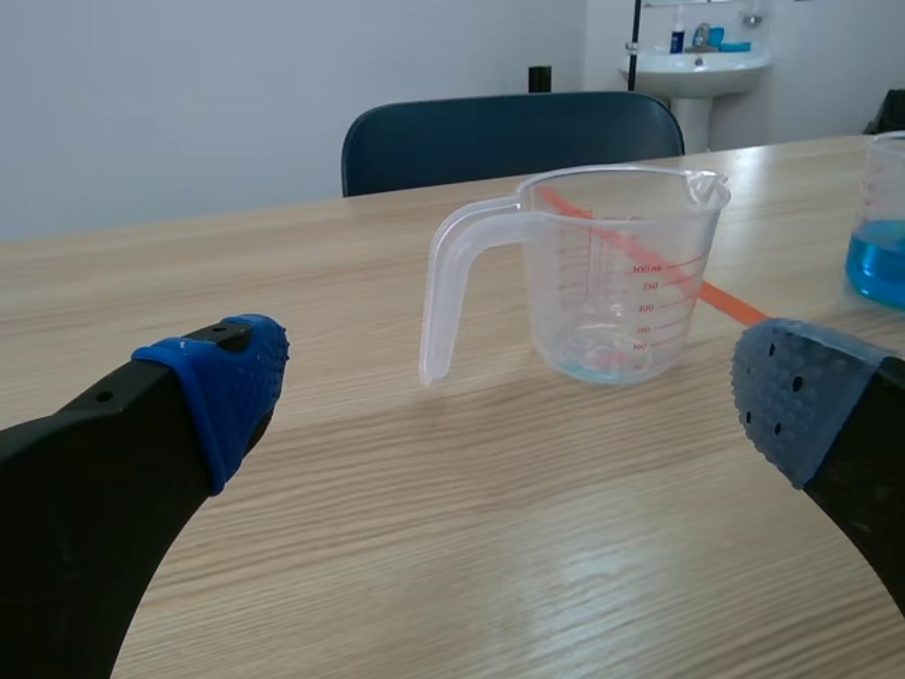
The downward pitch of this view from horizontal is 29°.
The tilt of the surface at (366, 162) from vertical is 29°.
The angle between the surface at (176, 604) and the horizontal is 0°.
